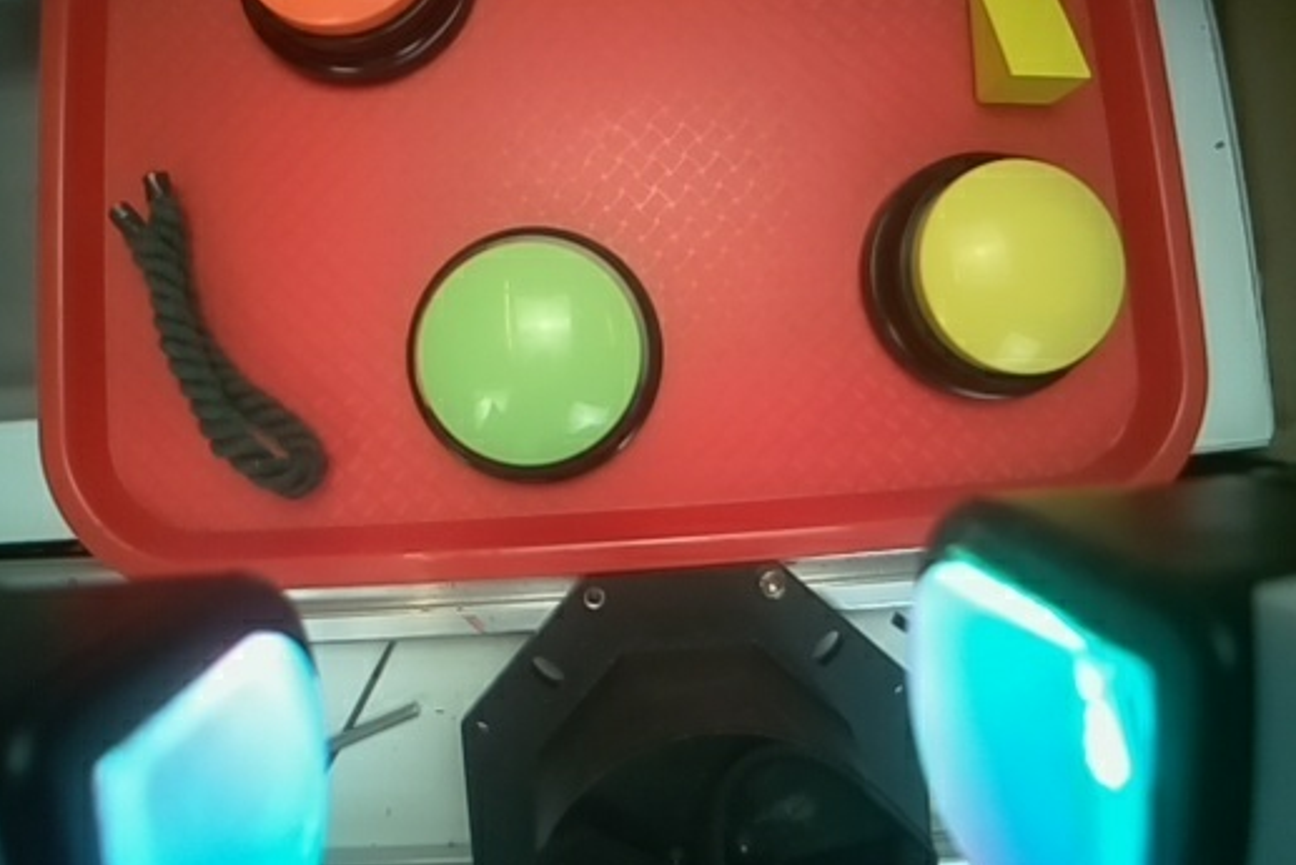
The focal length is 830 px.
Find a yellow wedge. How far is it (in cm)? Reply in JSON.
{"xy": [1021, 28], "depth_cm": 28.7}
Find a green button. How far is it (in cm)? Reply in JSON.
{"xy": [530, 349], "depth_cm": 25.8}
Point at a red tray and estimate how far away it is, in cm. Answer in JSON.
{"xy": [743, 94], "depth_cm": 29.4}
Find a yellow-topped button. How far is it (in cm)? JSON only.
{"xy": [1011, 267], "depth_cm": 26.1}
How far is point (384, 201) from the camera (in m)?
0.29
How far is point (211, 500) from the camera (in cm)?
28.0
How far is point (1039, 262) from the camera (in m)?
0.26
